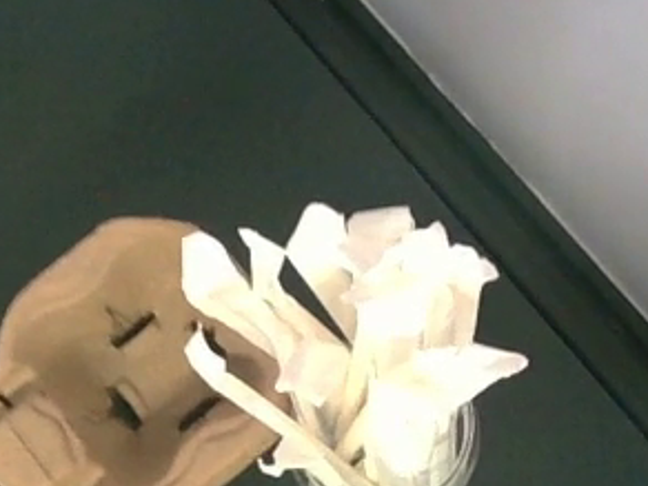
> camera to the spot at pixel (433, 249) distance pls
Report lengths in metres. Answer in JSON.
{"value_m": 0.199}
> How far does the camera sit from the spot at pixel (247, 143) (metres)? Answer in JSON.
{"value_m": 0.465}
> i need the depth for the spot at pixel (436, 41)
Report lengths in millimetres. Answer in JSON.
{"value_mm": 482}
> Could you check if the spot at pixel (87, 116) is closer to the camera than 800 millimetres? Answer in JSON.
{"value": true}
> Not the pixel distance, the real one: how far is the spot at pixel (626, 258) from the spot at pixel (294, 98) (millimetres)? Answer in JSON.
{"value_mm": 191}
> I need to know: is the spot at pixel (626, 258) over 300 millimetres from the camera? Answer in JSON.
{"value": true}
